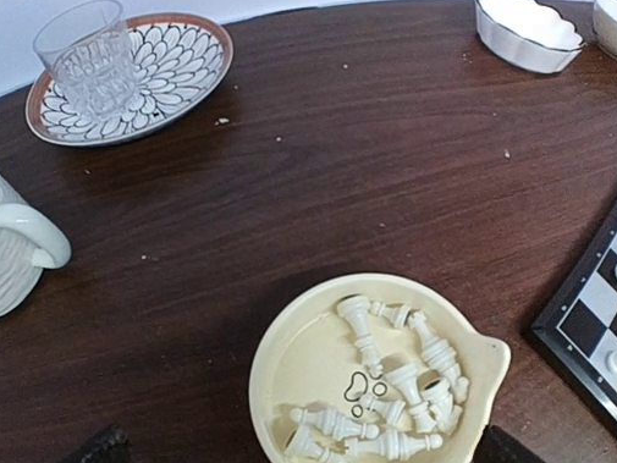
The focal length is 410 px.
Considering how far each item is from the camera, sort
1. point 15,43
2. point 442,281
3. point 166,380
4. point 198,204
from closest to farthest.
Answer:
point 166,380 → point 442,281 → point 198,204 → point 15,43

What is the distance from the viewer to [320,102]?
36.2 centimetres

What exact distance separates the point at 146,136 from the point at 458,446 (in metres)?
0.334

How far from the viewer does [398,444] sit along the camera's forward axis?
190mm

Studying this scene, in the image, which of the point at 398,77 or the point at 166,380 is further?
the point at 398,77

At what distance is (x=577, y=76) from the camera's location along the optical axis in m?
0.413

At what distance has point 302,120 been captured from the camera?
1.141 ft

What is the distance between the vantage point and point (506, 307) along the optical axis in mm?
256

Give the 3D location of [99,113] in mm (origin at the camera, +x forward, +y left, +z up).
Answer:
(331, 189, 109)

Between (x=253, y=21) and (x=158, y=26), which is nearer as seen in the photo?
(x=158, y=26)

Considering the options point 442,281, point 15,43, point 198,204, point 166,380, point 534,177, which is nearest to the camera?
point 166,380

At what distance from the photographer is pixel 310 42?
1.369 ft

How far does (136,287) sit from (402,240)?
18.8 cm

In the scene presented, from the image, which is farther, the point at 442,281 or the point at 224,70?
the point at 224,70

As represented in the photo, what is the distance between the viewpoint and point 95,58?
0.946 ft

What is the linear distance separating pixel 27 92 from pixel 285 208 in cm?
35.8

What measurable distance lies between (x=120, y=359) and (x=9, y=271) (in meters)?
0.100

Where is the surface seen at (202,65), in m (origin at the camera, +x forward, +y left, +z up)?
(0.370, 0.103, 0.162)

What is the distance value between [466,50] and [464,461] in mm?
421

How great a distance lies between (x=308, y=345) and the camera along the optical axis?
9.09 inches

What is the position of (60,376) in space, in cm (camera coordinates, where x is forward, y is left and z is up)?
(22.5, 16.3, -9.5)

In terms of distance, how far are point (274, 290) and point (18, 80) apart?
1.451 ft

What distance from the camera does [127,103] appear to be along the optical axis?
1.125 ft
